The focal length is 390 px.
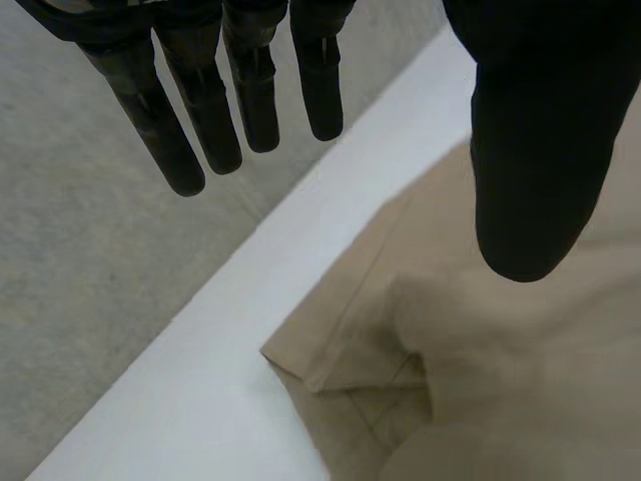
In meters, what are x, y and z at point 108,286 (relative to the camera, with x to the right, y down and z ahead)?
(-0.283, 0.056, 0.520)

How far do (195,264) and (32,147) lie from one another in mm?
244

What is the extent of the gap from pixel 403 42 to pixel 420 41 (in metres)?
0.047

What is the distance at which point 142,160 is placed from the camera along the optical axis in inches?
20.91

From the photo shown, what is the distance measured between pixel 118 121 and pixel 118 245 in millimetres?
162

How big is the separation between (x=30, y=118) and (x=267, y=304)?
36.3cm

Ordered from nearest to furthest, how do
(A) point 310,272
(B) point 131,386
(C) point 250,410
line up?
1. (C) point 250,410
2. (A) point 310,272
3. (B) point 131,386

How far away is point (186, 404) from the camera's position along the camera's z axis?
0.366 metres

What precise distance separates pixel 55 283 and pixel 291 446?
1.326 ft

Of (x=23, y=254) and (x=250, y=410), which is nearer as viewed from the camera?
(x=250, y=410)

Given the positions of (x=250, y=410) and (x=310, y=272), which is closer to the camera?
(x=250, y=410)

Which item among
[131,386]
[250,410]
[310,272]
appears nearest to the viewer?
[250,410]

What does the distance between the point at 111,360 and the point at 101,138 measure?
0.965 ft

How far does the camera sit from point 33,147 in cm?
46.6

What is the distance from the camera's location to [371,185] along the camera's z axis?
465 millimetres

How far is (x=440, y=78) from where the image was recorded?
582 mm

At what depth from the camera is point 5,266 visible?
461 mm

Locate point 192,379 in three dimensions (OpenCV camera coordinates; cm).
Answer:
(-12.9, 13.6, 39.4)

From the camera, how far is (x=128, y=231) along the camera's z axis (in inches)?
20.80

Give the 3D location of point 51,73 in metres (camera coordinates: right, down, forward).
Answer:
(-0.326, -0.206, 0.471)

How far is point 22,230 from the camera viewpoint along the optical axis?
18.38 inches

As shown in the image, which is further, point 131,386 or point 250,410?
point 131,386

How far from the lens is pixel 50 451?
496 millimetres
